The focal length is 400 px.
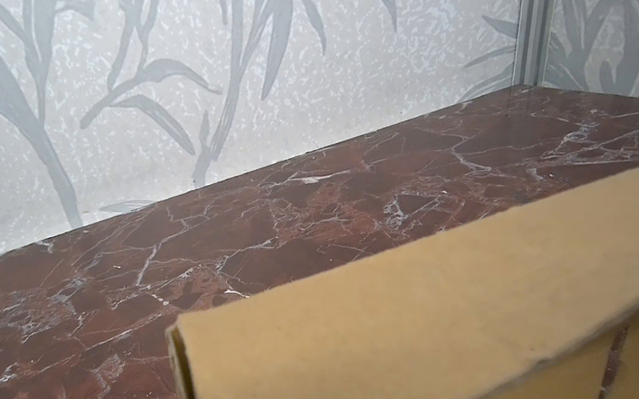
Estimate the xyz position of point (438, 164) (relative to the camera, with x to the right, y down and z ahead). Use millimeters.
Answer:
(139, -37, 561)

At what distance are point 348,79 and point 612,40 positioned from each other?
374 mm

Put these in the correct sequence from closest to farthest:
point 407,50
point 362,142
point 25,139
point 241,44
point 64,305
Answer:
1. point 64,305
2. point 25,139
3. point 241,44
4. point 362,142
5. point 407,50

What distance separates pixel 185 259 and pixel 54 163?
0.939 ft

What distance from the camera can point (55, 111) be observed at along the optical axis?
514 mm

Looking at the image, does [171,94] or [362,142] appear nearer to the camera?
[171,94]

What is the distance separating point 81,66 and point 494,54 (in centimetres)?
69.0

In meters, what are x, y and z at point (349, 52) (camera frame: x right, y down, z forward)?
(0.037, -0.214, 0.701)

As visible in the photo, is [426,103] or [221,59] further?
[426,103]

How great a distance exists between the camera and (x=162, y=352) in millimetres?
296

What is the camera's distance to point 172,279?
1.273 feet

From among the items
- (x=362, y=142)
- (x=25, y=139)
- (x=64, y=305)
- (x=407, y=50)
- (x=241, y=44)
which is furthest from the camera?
(x=407, y=50)

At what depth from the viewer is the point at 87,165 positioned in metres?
0.55

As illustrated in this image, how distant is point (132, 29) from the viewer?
539 mm

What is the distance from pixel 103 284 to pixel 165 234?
4.13 inches

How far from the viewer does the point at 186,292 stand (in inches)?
14.42

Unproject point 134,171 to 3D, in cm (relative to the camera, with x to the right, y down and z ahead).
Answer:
(-28.6, -4.2, 58.7)

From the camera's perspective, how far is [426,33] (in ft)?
2.48

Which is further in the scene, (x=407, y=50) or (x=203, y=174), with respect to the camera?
(x=407, y=50)

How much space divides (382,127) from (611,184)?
652 millimetres

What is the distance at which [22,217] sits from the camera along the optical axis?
52.2cm

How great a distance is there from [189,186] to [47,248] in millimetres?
235

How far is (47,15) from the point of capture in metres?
0.48
